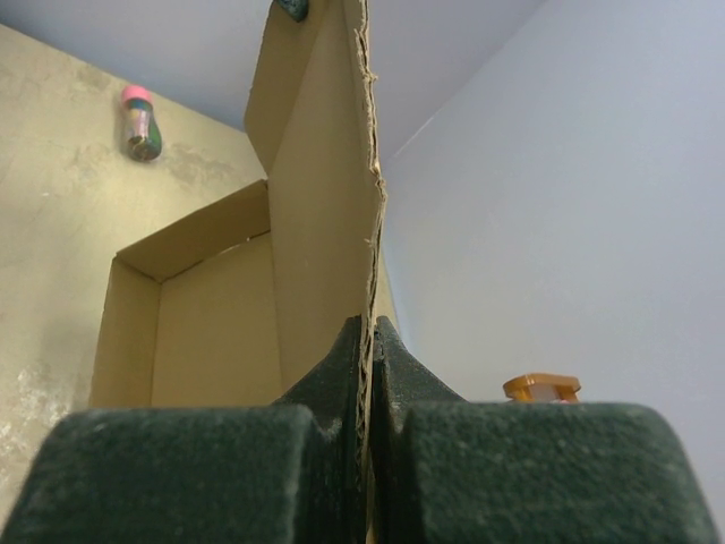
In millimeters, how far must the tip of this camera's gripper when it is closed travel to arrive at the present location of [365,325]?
23

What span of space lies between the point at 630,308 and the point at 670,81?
0.297 metres

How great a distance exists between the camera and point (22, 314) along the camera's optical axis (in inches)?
18.17

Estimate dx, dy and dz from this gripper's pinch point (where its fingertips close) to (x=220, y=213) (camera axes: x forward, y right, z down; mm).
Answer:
(275, -142, -77)

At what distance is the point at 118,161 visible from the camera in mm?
635

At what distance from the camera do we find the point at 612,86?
0.618 metres

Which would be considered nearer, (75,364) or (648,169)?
(75,364)

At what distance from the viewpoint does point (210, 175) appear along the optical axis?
0.732 metres

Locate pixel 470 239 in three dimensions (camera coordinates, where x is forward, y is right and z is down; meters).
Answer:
(0.756, 0.171, -0.065)

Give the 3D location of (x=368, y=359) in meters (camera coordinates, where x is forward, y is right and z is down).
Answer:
(0.105, 0.000, 0.019)

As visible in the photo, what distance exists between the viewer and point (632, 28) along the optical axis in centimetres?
61.6

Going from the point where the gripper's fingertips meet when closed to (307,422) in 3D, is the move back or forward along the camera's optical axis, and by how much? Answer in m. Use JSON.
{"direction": "back", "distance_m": 0.112}

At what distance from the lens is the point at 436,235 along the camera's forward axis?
825 mm

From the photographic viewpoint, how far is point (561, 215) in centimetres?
63.2

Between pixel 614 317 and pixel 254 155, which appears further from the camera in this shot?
pixel 254 155

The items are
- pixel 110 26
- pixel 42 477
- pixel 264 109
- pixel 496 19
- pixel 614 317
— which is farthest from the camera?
pixel 496 19

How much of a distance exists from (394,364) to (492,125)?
0.773 m

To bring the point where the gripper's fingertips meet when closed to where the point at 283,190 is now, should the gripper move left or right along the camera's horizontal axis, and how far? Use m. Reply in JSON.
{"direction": "left", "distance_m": 0.066}

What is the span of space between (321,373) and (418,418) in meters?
0.063

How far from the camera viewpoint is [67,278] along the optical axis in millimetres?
508

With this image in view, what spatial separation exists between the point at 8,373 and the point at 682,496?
1.809ft

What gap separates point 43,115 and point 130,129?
10.8 cm

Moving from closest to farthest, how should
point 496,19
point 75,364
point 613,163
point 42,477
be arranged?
1. point 42,477
2. point 75,364
3. point 613,163
4. point 496,19

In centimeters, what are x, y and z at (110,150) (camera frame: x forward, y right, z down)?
(63.6, -37.6, -18.5)

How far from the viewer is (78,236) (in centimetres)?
54.2

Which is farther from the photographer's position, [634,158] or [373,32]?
[373,32]
